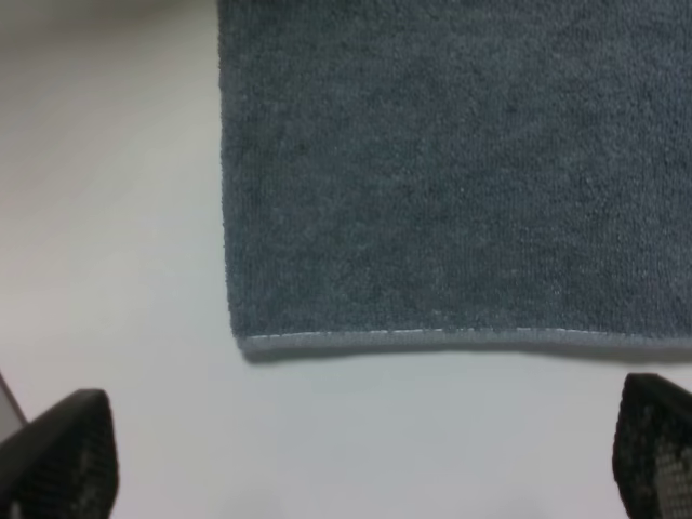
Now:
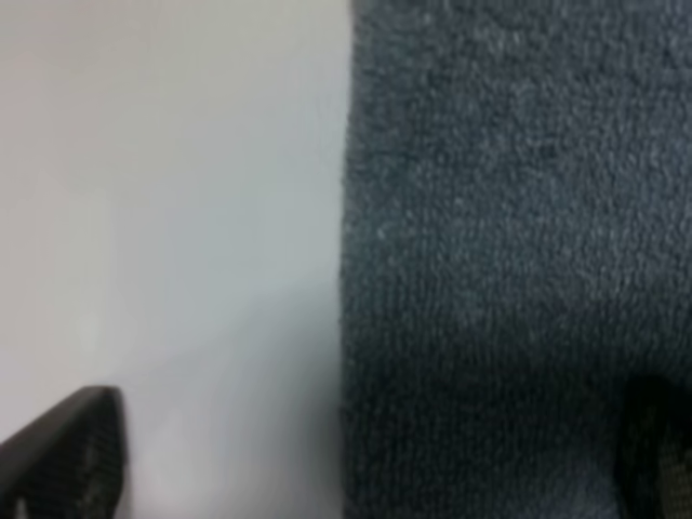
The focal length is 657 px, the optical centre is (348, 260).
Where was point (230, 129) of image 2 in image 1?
[172, 148]
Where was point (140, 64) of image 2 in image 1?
[135, 124]
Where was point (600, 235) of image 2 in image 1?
[328, 180]
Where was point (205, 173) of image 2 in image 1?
[162, 167]
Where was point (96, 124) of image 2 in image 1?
[116, 149]
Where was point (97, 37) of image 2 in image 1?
[118, 114]
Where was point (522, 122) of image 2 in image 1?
[290, 136]
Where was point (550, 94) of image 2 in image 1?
[299, 124]
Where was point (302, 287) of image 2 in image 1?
[205, 216]
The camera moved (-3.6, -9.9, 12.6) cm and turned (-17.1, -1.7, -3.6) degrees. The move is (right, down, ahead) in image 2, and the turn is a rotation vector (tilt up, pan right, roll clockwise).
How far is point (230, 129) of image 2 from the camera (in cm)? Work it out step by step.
In image 1: (172, 148)
Lens distortion: small
Without the rotation = (172, 148) rotated by (17.1, 1.7, 3.6) degrees = (190, -81)
Disparity in y = -81 - 129 = -210 px
Pixels from centre = -81 - 260 = -341 px
Depth = (focal length * move down - pixels from centre * move ahead) / disparity = (657 * (-9.9) - (-341) * 12.6) / (-210) = (-6504.3 - (-4296.6)) / (-210) = -2207.7 / (-210) = 10.5 cm
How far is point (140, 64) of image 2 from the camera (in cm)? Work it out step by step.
In image 1: (135, 124)
Lens distortion: small
Without the rotation = (135, 124) rotated by (17.1, 1.7, 3.6) degrees = (149, -113)
Disparity in y = -113 - 64 = -177 px
Pixels from centre = -113 - 260 = -373 px
Depth = (focal length * move down - pixels from centre * move ahead) / disparity = (657 * (-9.9) - (-373) * 12.6) / (-177) = (-6504.3 - (-4699.8)) / (-177) = -1804.5 / (-177) = 10.2 cm
